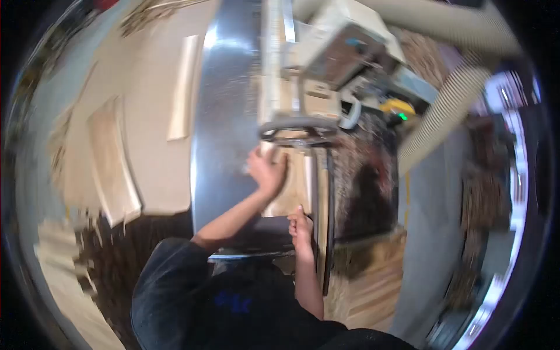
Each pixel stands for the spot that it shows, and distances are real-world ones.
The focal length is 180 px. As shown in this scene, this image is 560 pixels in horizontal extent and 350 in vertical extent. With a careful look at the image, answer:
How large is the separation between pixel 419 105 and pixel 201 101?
2.774ft

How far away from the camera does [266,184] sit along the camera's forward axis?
50.5 centimetres

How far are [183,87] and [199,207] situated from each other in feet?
1.474

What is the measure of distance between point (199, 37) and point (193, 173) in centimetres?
60.9

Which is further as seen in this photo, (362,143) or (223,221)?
(362,143)

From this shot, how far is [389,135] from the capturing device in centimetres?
72.1

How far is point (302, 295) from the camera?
403 mm

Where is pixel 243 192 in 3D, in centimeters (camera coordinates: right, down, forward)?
(-11.0, 5.7, 60.1)

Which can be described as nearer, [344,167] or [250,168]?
[250,168]

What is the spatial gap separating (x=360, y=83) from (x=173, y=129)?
62.8 cm

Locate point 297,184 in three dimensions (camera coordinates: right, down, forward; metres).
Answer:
(0.070, 0.031, 0.600)

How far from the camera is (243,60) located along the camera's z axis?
1.957 ft

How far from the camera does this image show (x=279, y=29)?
0.445 meters

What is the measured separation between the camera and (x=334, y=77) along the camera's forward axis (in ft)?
1.332

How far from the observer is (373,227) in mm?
693

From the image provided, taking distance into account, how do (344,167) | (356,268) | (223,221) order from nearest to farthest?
(223,221) < (344,167) < (356,268)

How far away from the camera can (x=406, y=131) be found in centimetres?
71.0

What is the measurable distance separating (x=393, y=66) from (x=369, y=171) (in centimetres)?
43.9

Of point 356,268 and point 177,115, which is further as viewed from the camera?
point 356,268

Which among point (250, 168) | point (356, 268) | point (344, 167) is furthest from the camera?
point (356, 268)

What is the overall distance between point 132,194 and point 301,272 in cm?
62.3

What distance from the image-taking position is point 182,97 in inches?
21.75

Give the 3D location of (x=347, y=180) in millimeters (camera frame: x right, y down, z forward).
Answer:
(278, 21, 663)
